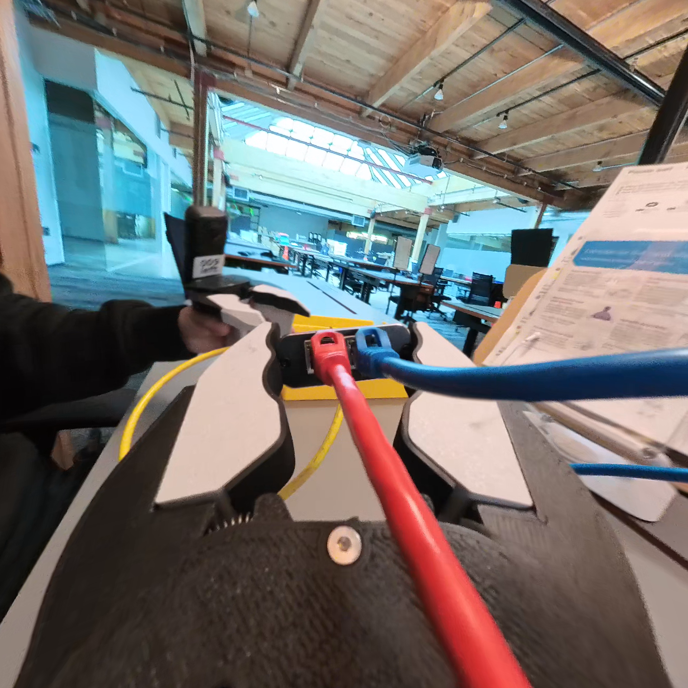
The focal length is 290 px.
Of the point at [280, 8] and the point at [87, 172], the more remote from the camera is the point at [87, 172].
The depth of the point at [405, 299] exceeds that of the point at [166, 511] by three hundred ninety-one centimetres.
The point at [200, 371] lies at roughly fifty-two centimetres from the camera.
